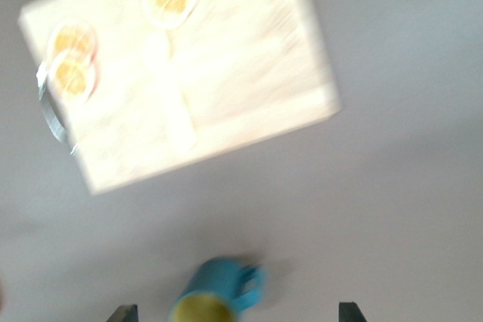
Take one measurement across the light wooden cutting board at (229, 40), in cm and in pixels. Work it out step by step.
True size ~ 26.9 cm
Endpoints: (97, 84), (313, 13)
Apparent size = sqrt((313 - 97)**2 + (84 - 13)**2) = 227 px
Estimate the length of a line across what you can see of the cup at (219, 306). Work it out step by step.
True size ~ 7.4 cm
Endpoints: (187, 286), (241, 319)
Apparent size = sqrt((241 - 187)**2 + (319 - 286)**2) = 63 px
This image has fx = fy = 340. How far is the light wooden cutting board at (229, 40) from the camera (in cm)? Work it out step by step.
Distance = focal length * true size / apparent size = 340 * 26.9 / 227 = 40.3 cm
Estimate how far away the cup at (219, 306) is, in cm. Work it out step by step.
Distance = focal length * true size / apparent size = 340 * 7.4 / 63 = 39.9 cm
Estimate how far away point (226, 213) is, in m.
0.444
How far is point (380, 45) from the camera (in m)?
0.389
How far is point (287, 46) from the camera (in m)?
0.384
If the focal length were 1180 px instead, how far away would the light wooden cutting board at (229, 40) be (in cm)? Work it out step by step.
Distance = focal length * true size / apparent size = 1180 * 26.9 / 227 = 139.8 cm
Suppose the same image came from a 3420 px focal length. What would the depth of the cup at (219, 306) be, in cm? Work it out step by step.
Distance = focal length * true size / apparent size = 3420 * 7.4 / 63 = 401.7 cm
